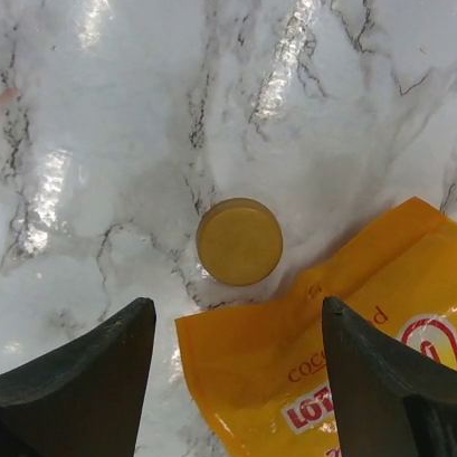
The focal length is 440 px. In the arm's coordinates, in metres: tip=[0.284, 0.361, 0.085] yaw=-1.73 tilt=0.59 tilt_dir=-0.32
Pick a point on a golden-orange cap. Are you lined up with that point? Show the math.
Golden-orange cap: pixel (238, 243)
Where the gripper would land: (227, 260)
Error right in the picture ≈ 0.006 m
Error up in the picture ≈ 0.008 m
Picture right, in the arm's axes = (cos(yaw), sin(yaw)) = (cos(-1.73), sin(-1.73)) = (-0.159, -0.987)
Picture up, in the arm's axes = (-sin(yaw), cos(yaw)) = (0.987, -0.159)
Move = error right × picture right + error up × picture up = 0.006 × (-0.159, -0.987) + 0.008 × (0.987, -0.159) = (0.007, -0.007) m
Target = tip + move = (0.284, 0.361) + (0.007, -0.007) = (0.291, 0.354) m
Distance to move = √(0.007² + (-0.007)²) = 0.010 m
Lined up (within 0.02 m)? 0.010 < 0.02, so yes
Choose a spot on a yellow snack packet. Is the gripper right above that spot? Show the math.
Yellow snack packet: pixel (397, 316)
Where the gripper would land: (227, 260)
Error right in the picture ≈ 0.058 m
Error up in the picture ≈ -0.007 m
Picture right, in the arm's axes = (cos(yaw), sin(yaw)) = (cos(-1.73), sin(-1.73)) = (-0.159, -0.987)
Picture up, in the arm's axes = (-sin(yaw), cos(yaw)) = (0.987, -0.159)
Move = error right × picture right + error up × picture up = 0.058 × (-0.159, -0.987) + (-0.007) × (0.987, -0.159) = (-0.016, -0.056) m
Target = tip + move = (0.284, 0.361) + (-0.016, -0.056) = (0.268, 0.305) m
Distance to move = √((-0.016)² + (-0.056)²) = 0.058 m
Lined up (within 0.02 m)? 0.058 ≥ 0.02, so no
